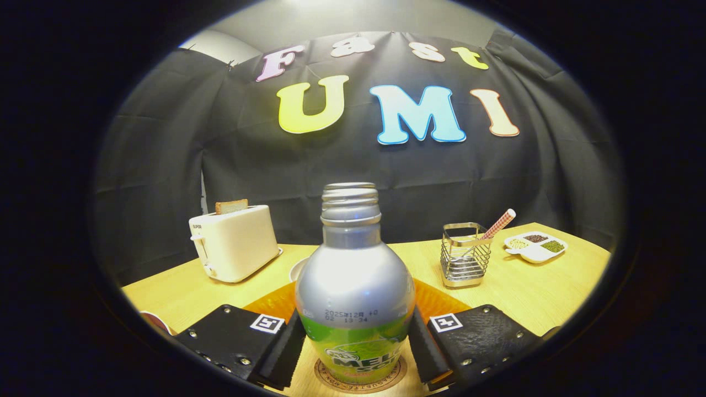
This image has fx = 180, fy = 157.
Between the spot at pixel (390, 291) and the cream toaster located at (234, 242), the distance is 326mm.
Looking through the camera, the cream toaster located at (234, 242) is about 282mm away.
The vector from the orange mat located at (436, 301) to the spot at pixel (224, 175) has a length of 879mm.
The additional distance from the camera to the checked straw located at (498, 225), beyond the bottle located at (353, 286), is 115mm.
As far as I can tell, the orange mat located at (436, 301) is 89mm from the camera.
From the lens, the spot at pixel (405, 167) is about 542mm away.
The camera is separated from the spot at pixel (356, 276) by 74mm.
Measured from the camera, the spot at pixel (465, 110) is 492mm away.
